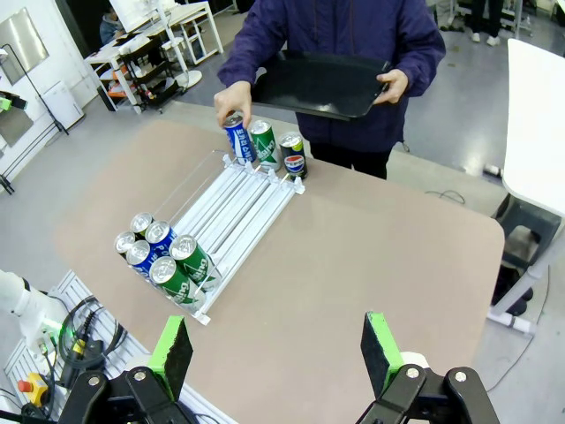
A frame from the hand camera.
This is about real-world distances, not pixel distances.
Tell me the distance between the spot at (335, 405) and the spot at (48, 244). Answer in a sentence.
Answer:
The real-world distance between the spot at (335, 405) and the spot at (48, 244) is approximately 2.629 m.
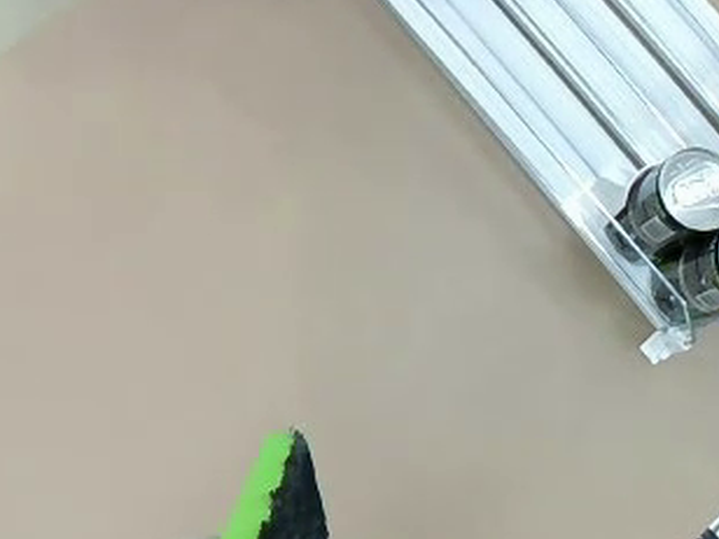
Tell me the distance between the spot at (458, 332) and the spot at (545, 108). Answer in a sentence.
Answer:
The real-world distance between the spot at (458, 332) and the spot at (545, 108) is approximately 0.174 m.
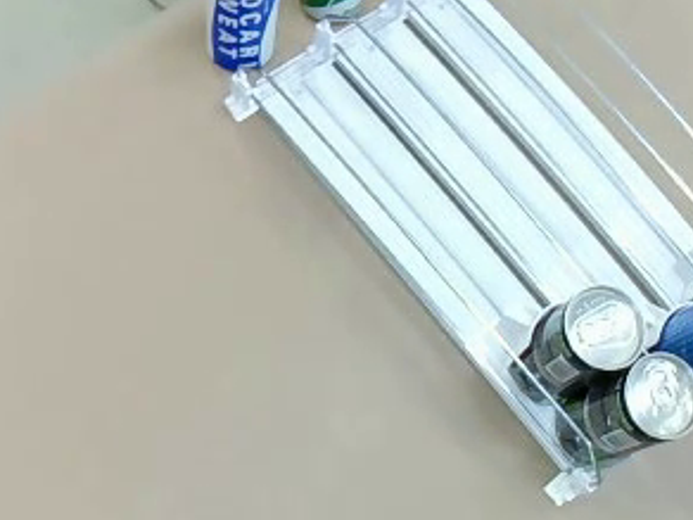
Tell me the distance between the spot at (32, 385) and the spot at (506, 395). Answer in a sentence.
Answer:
The real-world distance between the spot at (32, 385) and the spot at (506, 395) is approximately 0.326 m.
